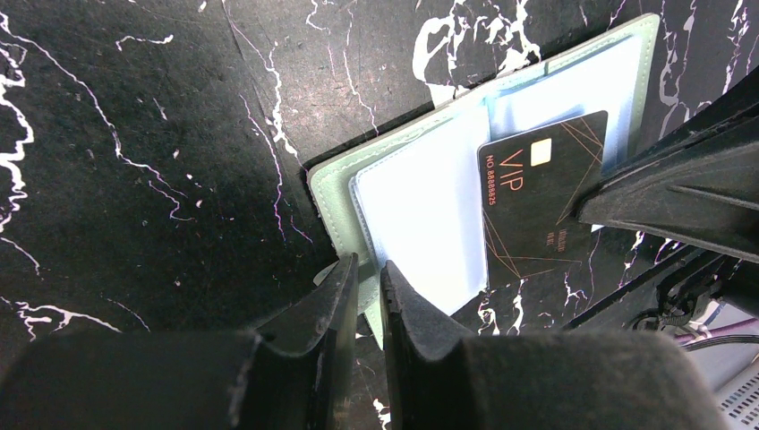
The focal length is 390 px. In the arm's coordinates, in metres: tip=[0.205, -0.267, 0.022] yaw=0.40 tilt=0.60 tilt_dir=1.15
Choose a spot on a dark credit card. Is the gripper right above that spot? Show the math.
Dark credit card: pixel (541, 165)
Going straight down, the gripper lands at: (365, 263)
Error right in the image: about 0.077 m
Error up in the image: about 0.030 m
Image right, in the arm's axes = (cos(yaw), sin(yaw)) = (cos(0.40), sin(0.40)) = (0.921, 0.389)
Image up, in the arm's axes = (-sin(yaw), cos(yaw)) = (-0.389, 0.921)
Move = error right * image right + error up * image up = 0.077 * (0.921, 0.389) + 0.030 * (-0.389, 0.921) = (0.059, 0.058) m
New position = tip + move = (0.205, -0.267) + (0.059, 0.058) = (0.264, -0.209) m
Length of the move = sqrt(0.059^2 + 0.058^2) = 0.083 m
Lined up (within 0.02 m)? 0.083 >= 0.02, so no
